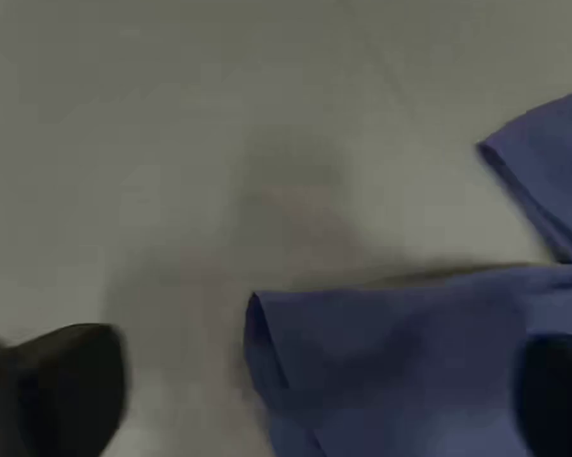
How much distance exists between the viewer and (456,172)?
0.15 meters

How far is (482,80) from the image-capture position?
6.98 inches

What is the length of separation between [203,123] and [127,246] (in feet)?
0.23

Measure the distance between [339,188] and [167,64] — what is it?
12.9 cm

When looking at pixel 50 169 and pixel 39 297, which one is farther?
pixel 50 169

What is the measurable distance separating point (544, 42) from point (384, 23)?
0.13 m

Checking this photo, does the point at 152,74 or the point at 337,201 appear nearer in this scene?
the point at 337,201

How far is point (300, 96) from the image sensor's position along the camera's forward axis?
0.571 ft

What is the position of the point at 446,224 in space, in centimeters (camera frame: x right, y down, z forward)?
(6.6, 0.0, 14.0)

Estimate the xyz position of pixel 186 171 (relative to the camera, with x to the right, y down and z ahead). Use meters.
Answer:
(-0.045, -0.024, 0.157)

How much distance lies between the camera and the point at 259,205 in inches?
5.84

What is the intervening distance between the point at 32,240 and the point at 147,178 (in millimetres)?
66

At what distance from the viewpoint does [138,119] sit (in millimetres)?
173

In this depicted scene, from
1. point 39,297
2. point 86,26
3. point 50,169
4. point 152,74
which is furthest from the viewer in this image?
point 86,26

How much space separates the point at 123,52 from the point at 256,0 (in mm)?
99

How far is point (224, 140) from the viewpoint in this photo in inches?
6.44

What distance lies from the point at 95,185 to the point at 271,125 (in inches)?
3.51

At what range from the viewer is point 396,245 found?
0.14 metres

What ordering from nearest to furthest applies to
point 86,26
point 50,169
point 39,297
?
point 39,297, point 50,169, point 86,26

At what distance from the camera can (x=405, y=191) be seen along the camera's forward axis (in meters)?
0.15

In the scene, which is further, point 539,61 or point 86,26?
point 86,26

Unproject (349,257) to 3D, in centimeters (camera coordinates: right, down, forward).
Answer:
(2.4, 1.1, 13.7)

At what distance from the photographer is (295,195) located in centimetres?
14.9
